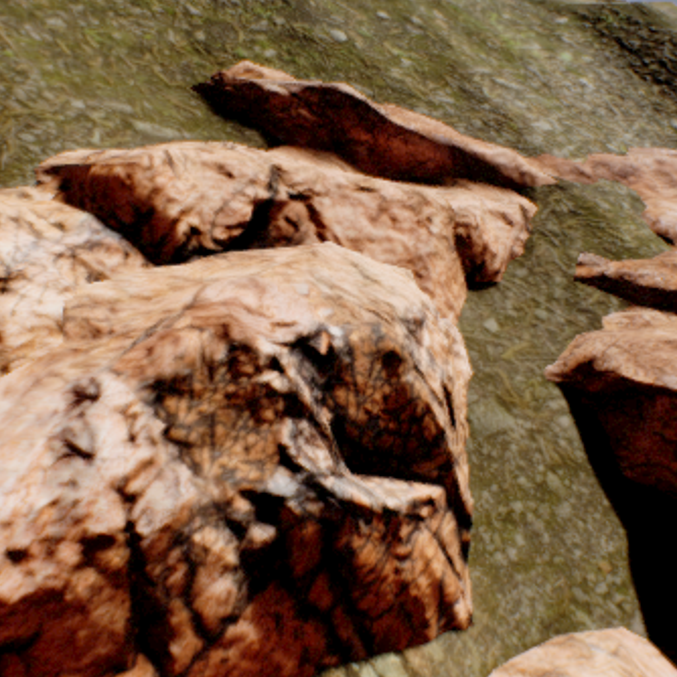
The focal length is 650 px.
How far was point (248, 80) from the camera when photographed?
3143 centimetres

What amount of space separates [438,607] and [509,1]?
181ft

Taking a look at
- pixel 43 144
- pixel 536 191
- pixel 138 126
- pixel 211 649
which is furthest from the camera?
pixel 536 191

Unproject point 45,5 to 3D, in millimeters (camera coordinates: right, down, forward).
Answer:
(-14783, -16902, 31302)

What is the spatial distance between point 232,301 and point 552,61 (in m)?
41.9

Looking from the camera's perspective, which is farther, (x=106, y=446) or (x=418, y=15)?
(x=418, y=15)

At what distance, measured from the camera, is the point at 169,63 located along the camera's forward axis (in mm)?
32519

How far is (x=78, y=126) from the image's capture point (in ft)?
86.2

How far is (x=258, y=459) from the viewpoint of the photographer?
1456 cm

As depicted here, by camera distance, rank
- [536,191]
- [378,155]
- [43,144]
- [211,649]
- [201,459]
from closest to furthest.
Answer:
[211,649], [201,459], [43,144], [378,155], [536,191]

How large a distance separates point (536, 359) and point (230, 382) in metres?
15.5

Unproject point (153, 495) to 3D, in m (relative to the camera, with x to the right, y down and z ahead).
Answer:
(-3.81, 3.14, 13.71)

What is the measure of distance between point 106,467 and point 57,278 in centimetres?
838

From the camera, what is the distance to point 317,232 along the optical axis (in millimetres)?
24944

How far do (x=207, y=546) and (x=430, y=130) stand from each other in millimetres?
25658

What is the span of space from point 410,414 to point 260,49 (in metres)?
26.9

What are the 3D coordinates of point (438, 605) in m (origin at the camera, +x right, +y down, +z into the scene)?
(2.62, 6.84, 17.66)

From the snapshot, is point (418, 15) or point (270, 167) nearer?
point (270, 167)

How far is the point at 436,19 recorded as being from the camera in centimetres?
4603

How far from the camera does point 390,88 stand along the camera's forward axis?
37132mm

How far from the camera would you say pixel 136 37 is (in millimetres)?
32815

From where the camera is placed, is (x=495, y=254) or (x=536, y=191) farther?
(x=536, y=191)

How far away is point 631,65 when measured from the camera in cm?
5105
